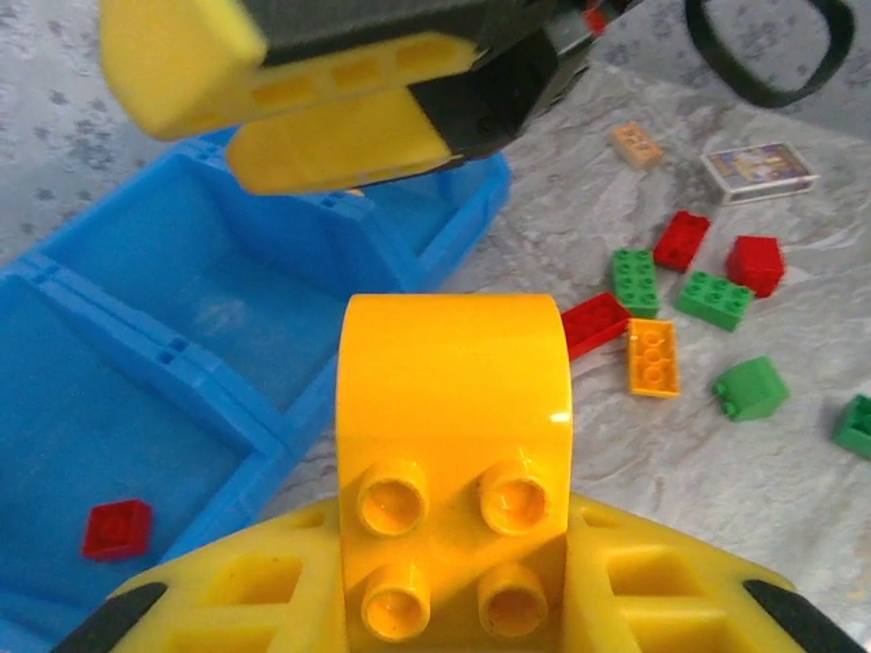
In 'the orange-yellow lego near x=452, y=410 is ___ the camera than the small printed card near x=761, y=166', which phrase, closer to or farther from, would make the sentence right?
Closer to
Numbering them 1 and 2 from the left in this photo, which gets number 1, the orange-yellow lego near x=452, y=410 or the small printed card near x=761, y=166?
The orange-yellow lego
A bar sliding in from the right side of the image would reach which one last, the orange-yellow lego near x=452, y=410 or the small printed card near x=761, y=166?
The orange-yellow lego
Cutting a taut straight cable from the camera to each object, which object, the orange-yellow lego near x=452, y=410 or the small printed card near x=761, y=166, gets the shorter cable?
The orange-yellow lego
